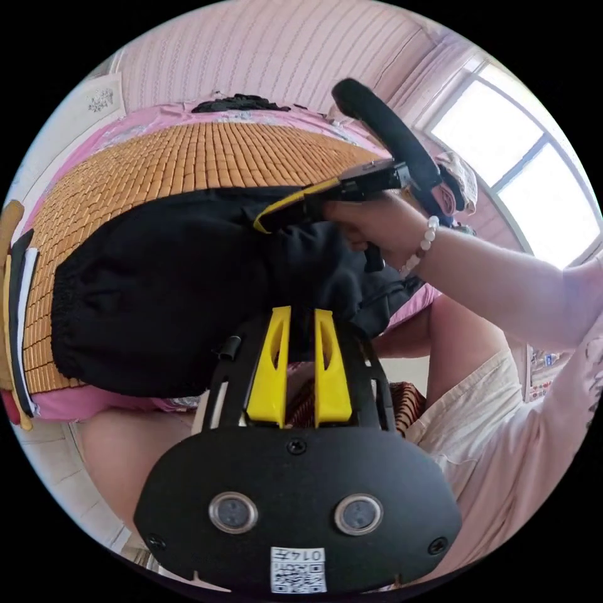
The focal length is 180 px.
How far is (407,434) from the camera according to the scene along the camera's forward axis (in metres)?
0.222

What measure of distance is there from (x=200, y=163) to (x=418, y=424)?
28.12 inches

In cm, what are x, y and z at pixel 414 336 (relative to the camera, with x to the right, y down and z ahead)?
(34.0, 8.9, 47.1)

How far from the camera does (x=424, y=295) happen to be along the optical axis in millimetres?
404

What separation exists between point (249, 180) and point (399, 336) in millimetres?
608

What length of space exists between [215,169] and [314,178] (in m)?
0.265

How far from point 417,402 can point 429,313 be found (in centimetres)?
26.7

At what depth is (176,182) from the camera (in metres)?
0.260

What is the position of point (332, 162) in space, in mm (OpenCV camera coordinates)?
(109, -529, 515)

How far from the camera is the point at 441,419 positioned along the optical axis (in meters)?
0.201

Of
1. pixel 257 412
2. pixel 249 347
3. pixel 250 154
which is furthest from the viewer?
pixel 250 154

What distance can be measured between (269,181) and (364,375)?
17.11 inches

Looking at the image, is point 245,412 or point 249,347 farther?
point 249,347

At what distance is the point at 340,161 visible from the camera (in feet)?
1.792

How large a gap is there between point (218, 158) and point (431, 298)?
0.698 m

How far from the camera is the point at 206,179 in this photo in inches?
11.34

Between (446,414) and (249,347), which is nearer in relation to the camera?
(249,347)

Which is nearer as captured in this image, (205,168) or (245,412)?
(245,412)

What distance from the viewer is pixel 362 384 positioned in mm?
71

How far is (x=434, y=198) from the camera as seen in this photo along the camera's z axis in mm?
575

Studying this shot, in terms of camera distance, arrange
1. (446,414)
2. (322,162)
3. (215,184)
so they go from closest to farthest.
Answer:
(446,414) → (215,184) → (322,162)

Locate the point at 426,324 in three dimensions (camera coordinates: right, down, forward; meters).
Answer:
(0.355, 0.049, 0.431)

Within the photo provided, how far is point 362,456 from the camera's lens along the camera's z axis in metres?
0.041
